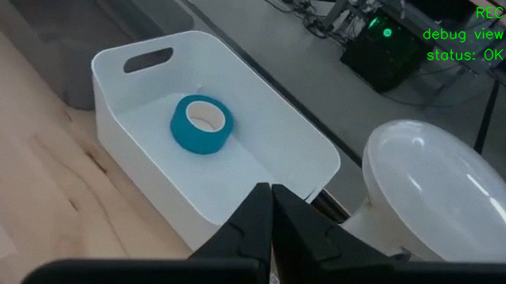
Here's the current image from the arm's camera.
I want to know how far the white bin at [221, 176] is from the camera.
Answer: ~12.5 inches.
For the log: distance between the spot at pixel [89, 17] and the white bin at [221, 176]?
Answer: ~10.5 inches.
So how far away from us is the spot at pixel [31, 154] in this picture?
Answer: ~9.9 inches.
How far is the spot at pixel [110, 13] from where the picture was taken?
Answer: ~15.9 inches.
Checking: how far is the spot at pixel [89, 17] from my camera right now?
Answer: ~15.2 inches.
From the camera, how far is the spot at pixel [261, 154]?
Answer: ~13.4 inches.
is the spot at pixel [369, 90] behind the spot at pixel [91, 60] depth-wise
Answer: Yes.
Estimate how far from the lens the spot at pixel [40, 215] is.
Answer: ~8.9 inches.
